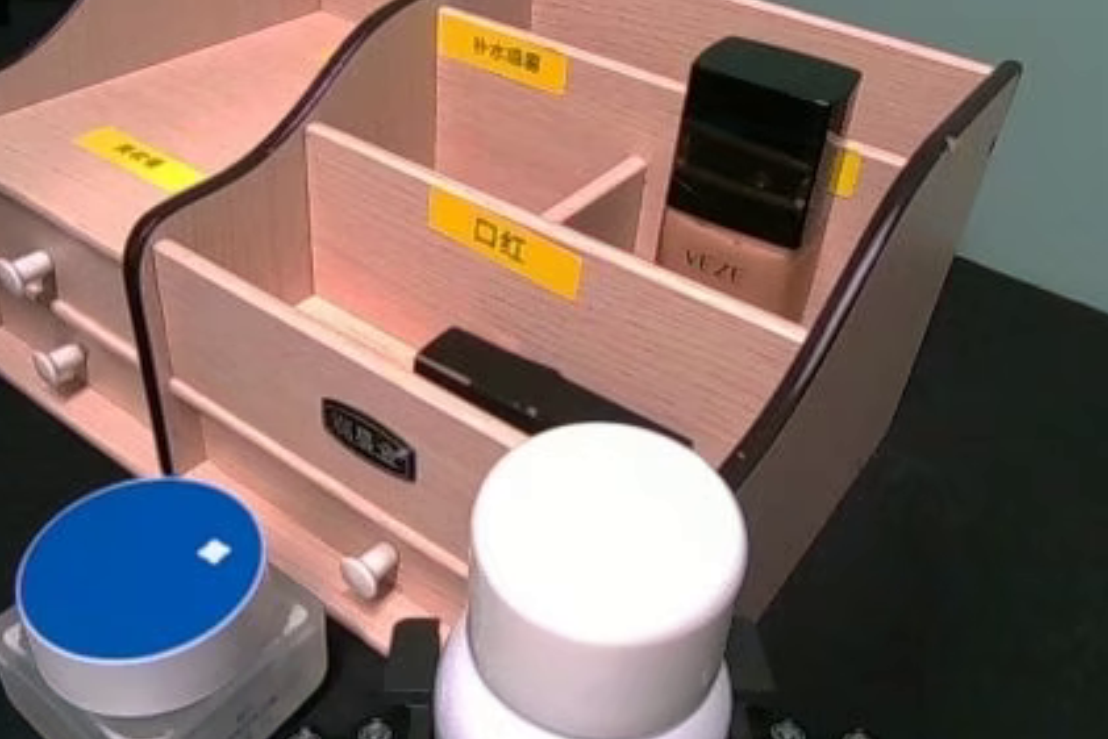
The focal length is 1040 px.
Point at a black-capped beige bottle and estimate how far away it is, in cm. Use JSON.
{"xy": [761, 106], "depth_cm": 24.5}
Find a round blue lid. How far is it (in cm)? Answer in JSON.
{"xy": [143, 566], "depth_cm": 23.0}
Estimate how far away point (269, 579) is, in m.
0.238
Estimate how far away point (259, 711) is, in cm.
24.3
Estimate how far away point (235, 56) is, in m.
0.392
